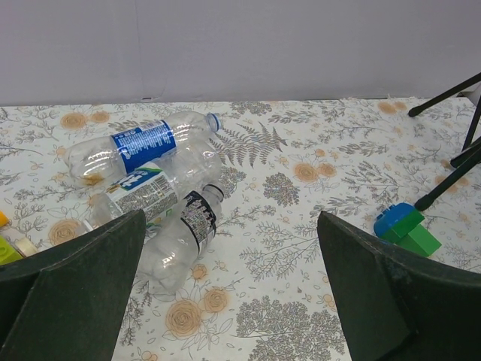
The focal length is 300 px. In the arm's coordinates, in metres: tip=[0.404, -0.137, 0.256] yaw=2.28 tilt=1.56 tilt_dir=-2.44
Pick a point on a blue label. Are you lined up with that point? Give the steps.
Blue label: at (140, 144)
Spot straight below the gripper: (199, 327)
Gap right in the image: about -0.099 m
Gap up in the image: about 0.209 m
Image right, in the arm's axes = (cos(yaw), sin(yaw)) = (cos(2.28), sin(2.28)) = (-0.651, 0.759)
Image up, in the arm's axes = (-sin(yaw), cos(yaw)) = (-0.759, -0.651)
Move = gap right * image right + gap up * image up = -0.099 * (-0.651, 0.759) + 0.209 * (-0.759, -0.651) = (-0.094, -0.211) m
Goal = tip + move = (0.404, -0.137) + (-0.094, -0.211) = (0.310, -0.348) m
Length of the move = sqrt((-0.094)^2 + (-0.211)^2) = 0.231 m
Lined up (within 0.02 m)? 0.231 >= 0.02, so no
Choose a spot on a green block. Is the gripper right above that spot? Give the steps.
Green block: at (418, 241)
Spot straight below the gripper: (199, 327)
Gap right in the image: about 0.289 m
Gap up in the image: about 0.111 m
Image right, in the arm's axes = (cos(yaw), sin(yaw)) = (cos(2.28), sin(2.28)) = (-0.651, 0.759)
Image up, in the arm's axes = (-sin(yaw), cos(yaw)) = (-0.759, -0.651)
Move = gap right * image right + gap up * image up = 0.289 * (-0.651, 0.759) + 0.111 * (-0.759, -0.651) = (-0.272, 0.147) m
Goal = tip + move = (0.404, -0.137) + (-0.272, 0.147) = (0.132, 0.010) m
Length of the move = sqrt((-0.272)^2 + 0.147^2) = 0.309 m
Lined up (within 0.02 m)? 0.309 >= 0.02, so no
